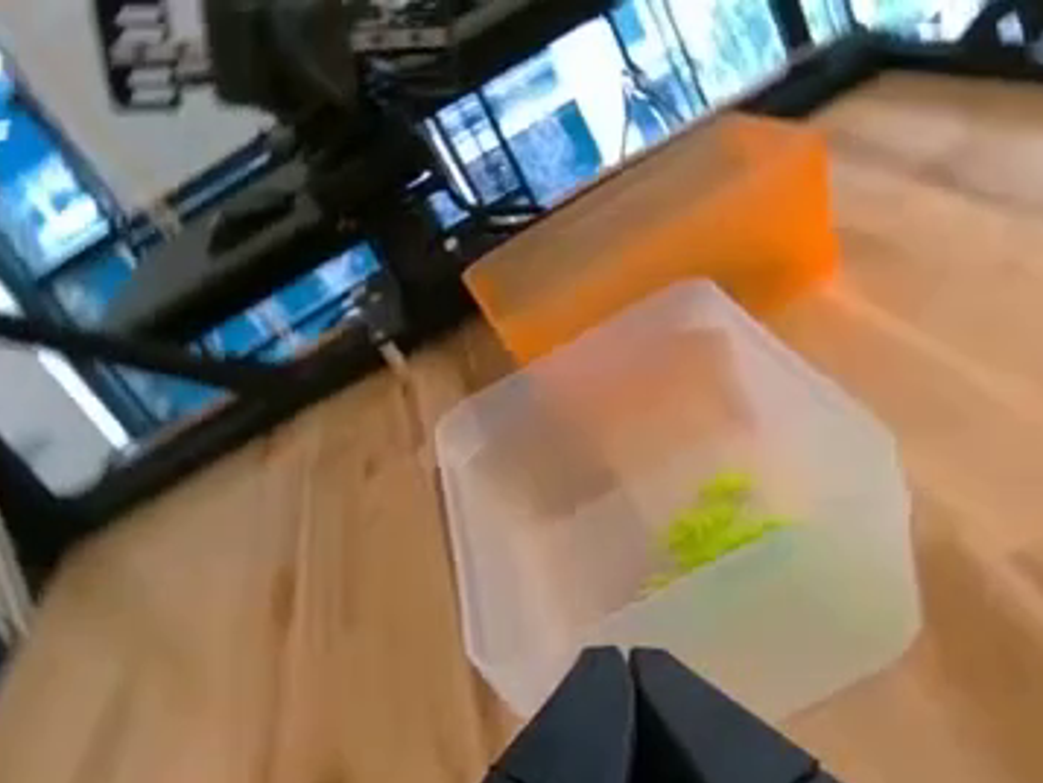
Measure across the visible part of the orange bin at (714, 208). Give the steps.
True size ≈ 17.2 cm
Opposite edges: (510, 348), (826, 164)
Size in pixels = √((826 − 510)² + (348 − 164)²) = 366 px
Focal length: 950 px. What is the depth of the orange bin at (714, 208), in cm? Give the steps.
Depth = focal length × true size ÷ size in pixels = 950 × 17.2 ÷ 366 = 44.6 cm
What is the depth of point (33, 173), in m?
3.335
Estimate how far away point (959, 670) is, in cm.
26.1
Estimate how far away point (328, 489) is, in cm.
58.1
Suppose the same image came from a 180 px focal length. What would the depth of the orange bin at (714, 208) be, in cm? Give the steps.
Depth = focal length × true size ÷ size in pixels = 180 × 17.2 ÷ 366 = 8.5 cm
